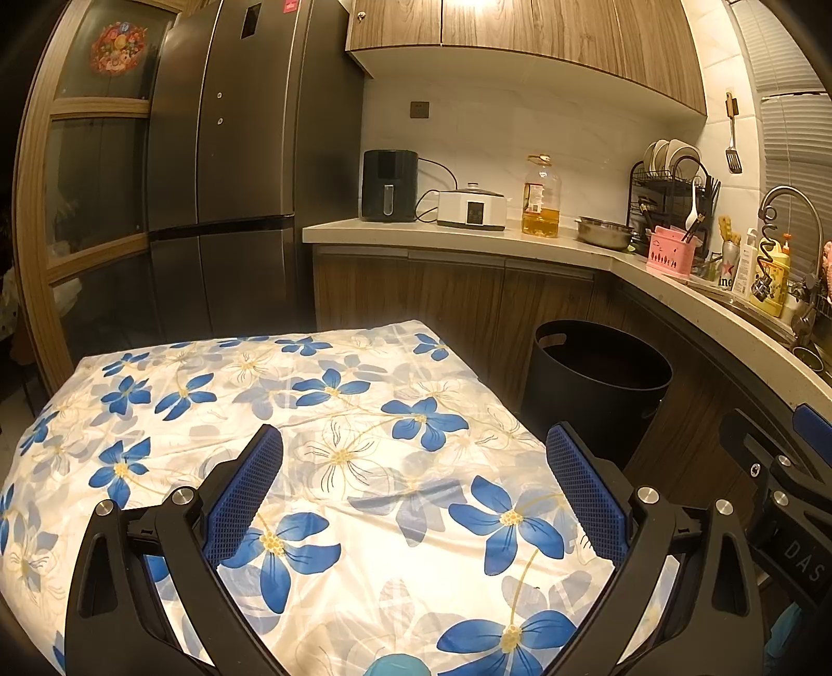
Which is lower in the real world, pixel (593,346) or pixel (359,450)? Pixel (359,450)
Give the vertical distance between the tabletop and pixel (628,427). 1.8 cm
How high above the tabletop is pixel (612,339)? 5.3 cm
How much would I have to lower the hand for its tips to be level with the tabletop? 15.5 cm
